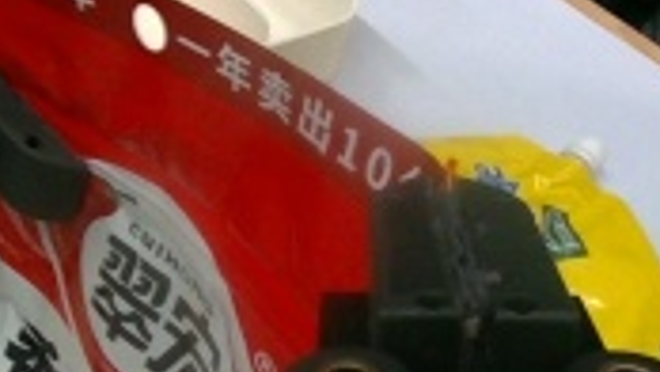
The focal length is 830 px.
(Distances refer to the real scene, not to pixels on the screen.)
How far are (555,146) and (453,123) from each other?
59mm

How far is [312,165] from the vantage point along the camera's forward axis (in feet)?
0.358

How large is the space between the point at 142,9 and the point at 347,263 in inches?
2.06

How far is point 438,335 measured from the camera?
0.074 meters

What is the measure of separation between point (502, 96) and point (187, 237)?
1.215ft

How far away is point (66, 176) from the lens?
6.78 inches

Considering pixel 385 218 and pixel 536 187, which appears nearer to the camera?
pixel 385 218

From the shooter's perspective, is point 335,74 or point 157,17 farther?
point 335,74

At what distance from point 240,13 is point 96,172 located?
0.867 ft

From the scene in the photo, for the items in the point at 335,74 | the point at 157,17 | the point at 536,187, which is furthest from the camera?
the point at 335,74

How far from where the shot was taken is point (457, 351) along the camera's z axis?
74 mm

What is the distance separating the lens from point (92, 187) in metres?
0.173

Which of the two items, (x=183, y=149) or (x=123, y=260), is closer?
(x=183, y=149)

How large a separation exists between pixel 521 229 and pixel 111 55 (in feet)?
0.279

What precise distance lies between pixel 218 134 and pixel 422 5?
44.7 centimetres

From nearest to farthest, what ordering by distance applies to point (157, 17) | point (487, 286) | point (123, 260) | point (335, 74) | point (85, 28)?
point (487, 286) < point (157, 17) < point (85, 28) < point (123, 260) < point (335, 74)

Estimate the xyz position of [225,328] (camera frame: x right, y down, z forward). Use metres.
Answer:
(-0.018, 0.025, 0.142)

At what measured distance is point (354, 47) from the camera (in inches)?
19.85

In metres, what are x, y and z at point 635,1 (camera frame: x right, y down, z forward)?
(0.657, -0.395, 1.760)

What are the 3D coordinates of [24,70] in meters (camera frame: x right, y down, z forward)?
(-0.063, -0.024, 0.172)

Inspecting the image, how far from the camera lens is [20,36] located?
168 mm

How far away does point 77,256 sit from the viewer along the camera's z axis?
182 millimetres

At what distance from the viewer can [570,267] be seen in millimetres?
377
